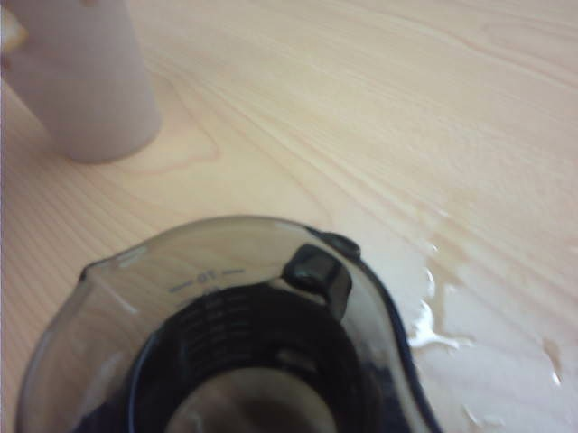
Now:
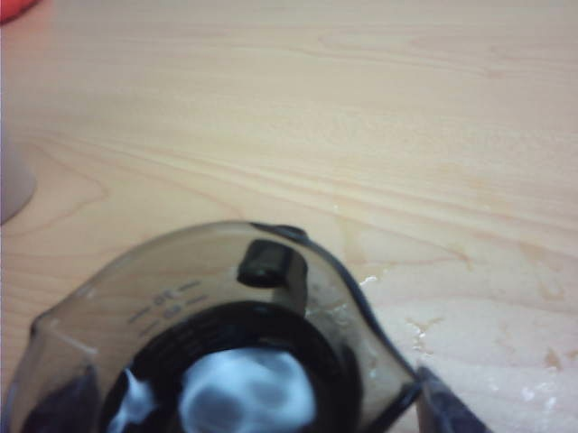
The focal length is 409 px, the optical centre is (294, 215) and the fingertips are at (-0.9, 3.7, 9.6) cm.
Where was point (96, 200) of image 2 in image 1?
[206, 160]
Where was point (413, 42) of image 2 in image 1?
out of view
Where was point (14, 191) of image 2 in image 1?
[140, 125]
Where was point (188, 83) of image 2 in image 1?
[327, 49]
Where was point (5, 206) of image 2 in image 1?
[130, 141]
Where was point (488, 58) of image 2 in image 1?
out of view
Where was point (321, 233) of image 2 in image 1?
[406, 272]
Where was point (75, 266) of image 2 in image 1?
[168, 221]
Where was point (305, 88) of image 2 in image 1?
[448, 89]
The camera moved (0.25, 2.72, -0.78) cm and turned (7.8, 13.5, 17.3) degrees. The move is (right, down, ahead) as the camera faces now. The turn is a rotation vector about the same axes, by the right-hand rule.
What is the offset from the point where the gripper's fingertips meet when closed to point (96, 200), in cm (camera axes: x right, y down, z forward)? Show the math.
Same point in image 1: (206, 160)
Lens distortion: small
With the camera's turn undone = (206, 160) rotated by (-7.8, -13.5, -17.3) degrees = (95, 259)
Shift in y = 259 − 200 = 59 px
Pixels from centre = 259 − 215 = 44 px
Depth = (focal length × move down − pixels from centre × move ahead) ÷ shift = (409 × 2.72 − 44 × (-0.78)) ÷ 59 = (1112.48 − (-34.32)) ÷ 59 = 1146.8 ÷ 59 = 19.4 cm
Right of the camera = (x − centre x) × depth ÷ focal length = (96 − 294) × 19.4 ÷ 409 = -9.4 cm
Down from the camera = (y − centre y) × depth ÷ focal length = (200 − 215) × 19.4 ÷ 409 = -0.7 cm
From the fingertips = (right, down, depth) − fingertips = (-9.4, -0.7, 19.4) − (-0.9, 3.7, 9.6) = (-8.5, -4.4, 9.8) cm
Between the fingers? no
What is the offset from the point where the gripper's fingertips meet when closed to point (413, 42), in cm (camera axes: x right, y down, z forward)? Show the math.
Same point in image 1: out of view, so can't triangulate
Depth by eye ≈ 27.8 cm
Right of the camera ≈ 8.0 cm
Down from the camera ≈ -11.6 cm
From the fingertips = (right, down, depth) − fingertips = (8.0, -11.6, 27.8) − (-0.9, 3.7, 9.6) = (8.9, -15.3, 18.2) cm
Between the fingers? no
